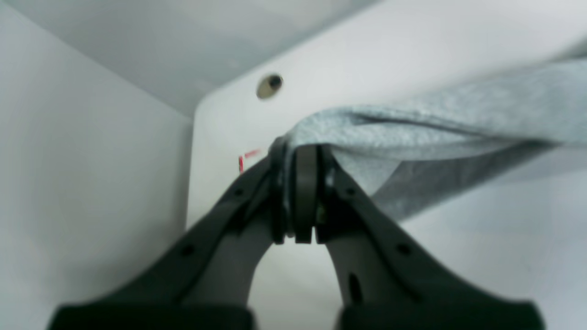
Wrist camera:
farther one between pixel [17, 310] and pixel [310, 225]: pixel [17, 310]
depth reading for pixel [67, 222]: 455 mm
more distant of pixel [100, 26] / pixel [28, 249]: pixel [100, 26]
